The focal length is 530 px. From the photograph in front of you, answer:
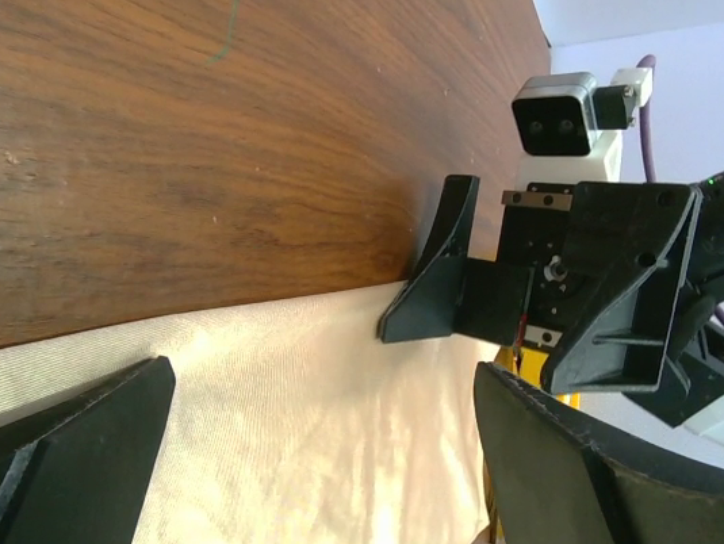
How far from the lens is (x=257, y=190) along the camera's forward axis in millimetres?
191

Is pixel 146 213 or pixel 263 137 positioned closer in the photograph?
pixel 146 213

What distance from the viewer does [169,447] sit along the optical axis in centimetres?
15.5

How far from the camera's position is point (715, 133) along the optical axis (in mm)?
789

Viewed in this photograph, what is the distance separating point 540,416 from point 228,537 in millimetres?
129

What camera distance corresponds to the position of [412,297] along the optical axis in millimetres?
292

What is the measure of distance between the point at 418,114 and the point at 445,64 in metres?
0.068

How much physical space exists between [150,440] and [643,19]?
0.885m

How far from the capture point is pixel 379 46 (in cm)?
27.6

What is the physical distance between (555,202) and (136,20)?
0.241m

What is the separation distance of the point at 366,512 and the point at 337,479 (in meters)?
0.044

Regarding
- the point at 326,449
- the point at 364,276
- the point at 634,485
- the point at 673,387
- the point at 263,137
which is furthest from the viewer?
the point at 673,387

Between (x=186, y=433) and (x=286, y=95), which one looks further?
(x=286, y=95)

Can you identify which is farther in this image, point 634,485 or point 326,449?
point 326,449

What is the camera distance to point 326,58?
23.0 centimetres

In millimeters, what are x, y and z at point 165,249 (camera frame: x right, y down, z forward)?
(-58, -7, 153)

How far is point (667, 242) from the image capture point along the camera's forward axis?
0.242m

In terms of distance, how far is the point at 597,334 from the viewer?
234 mm

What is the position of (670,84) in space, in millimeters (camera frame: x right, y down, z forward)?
(472, -286, 819)

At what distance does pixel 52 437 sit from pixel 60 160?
0.224 feet

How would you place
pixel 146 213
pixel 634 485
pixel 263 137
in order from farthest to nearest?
pixel 263 137 → pixel 146 213 → pixel 634 485

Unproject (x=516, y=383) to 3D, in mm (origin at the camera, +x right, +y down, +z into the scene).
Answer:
(36, 26, 123)

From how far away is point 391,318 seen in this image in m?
0.282
